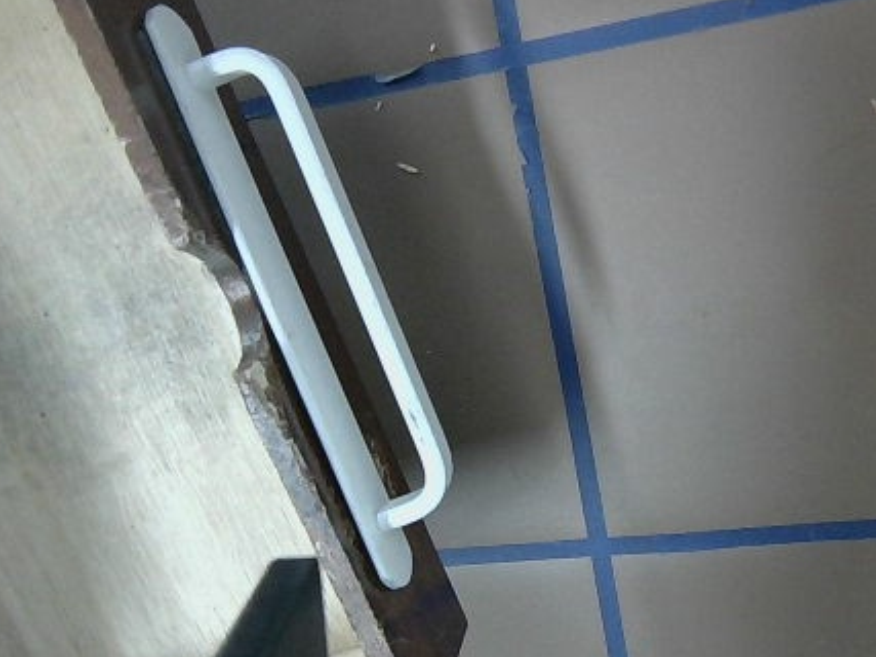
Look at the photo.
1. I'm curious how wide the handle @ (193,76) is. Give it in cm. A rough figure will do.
~4 cm
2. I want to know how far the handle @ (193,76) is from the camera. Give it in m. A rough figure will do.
~0.30 m
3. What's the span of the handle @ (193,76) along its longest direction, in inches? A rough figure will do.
~6 in
